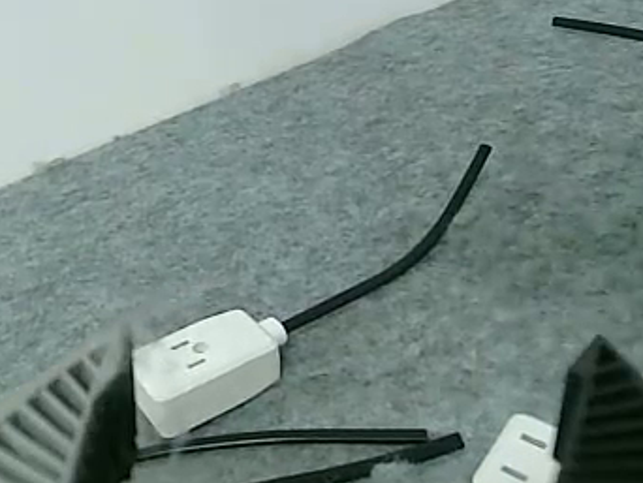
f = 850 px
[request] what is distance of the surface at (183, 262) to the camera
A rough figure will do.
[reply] 38 cm.
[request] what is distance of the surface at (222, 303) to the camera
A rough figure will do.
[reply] 35 cm.
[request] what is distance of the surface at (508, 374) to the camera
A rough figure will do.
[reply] 29 cm.
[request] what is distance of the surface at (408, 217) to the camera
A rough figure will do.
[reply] 37 cm.
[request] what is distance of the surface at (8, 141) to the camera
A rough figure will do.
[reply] 45 cm.
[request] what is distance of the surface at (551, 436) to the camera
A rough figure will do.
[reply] 25 cm.
